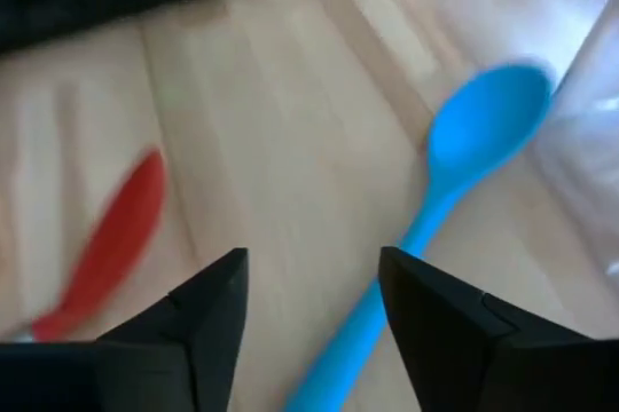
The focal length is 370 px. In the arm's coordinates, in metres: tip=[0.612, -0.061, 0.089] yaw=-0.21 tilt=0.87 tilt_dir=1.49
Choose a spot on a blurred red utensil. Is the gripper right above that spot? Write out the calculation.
Blurred red utensil: pixel (111, 247)
Spot straight below the gripper: (334, 327)
Gap right in the image ≈ -0.108 m
Gap up in the image ≈ 0.034 m
Image right, in the arm's axes = (cos(yaw), sin(yaw)) = (cos(-0.21), sin(-0.21)) = (0.978, -0.208)
Image up, in the arm's axes = (-sin(yaw), cos(yaw)) = (0.208, 0.978)
Move = gap right * image right + gap up * image up = -0.108 * (0.978, -0.208) + 0.034 * (0.208, 0.978) = (-0.099, 0.056) m
Target = tip + move = (0.612, -0.061) + (-0.099, 0.056) = (0.513, -0.005) m
Length of the move = sqrt((-0.099)^2 + 0.056^2) = 0.114 m
Lined up (within 0.02 m)? 0.114 >= 0.02, so no
